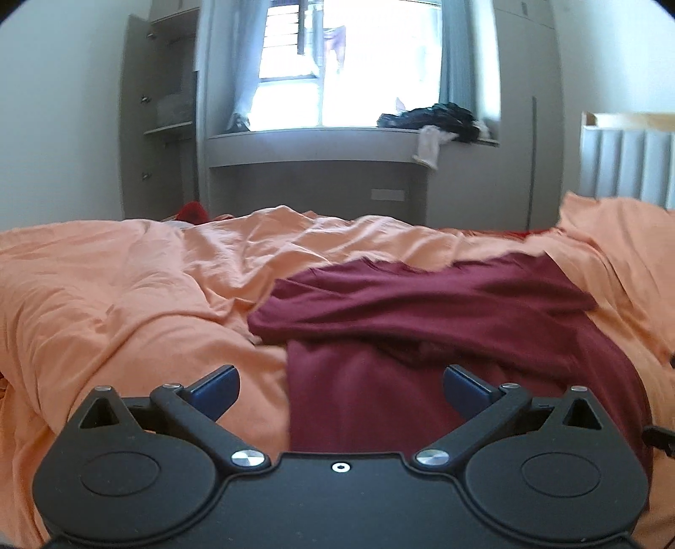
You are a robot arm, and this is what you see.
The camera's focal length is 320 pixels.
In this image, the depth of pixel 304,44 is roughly 153.7cm.
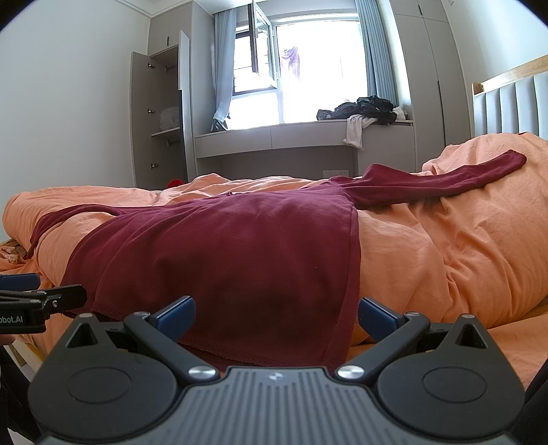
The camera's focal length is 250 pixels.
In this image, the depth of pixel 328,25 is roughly 205.6cm.
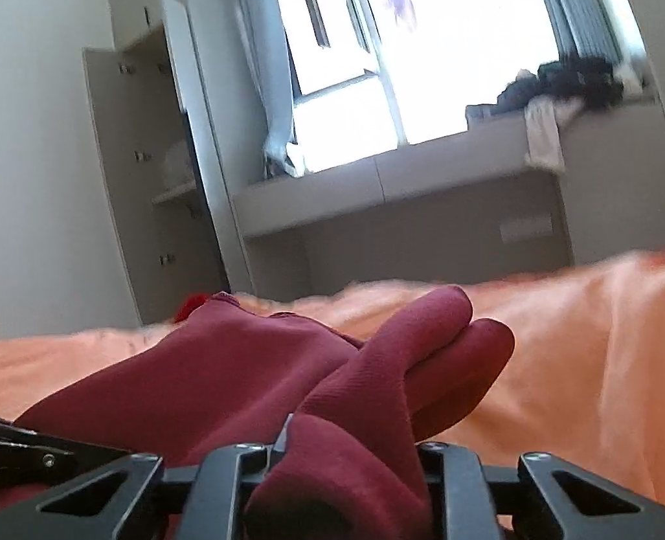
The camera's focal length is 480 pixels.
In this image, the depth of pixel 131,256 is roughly 221.7cm.
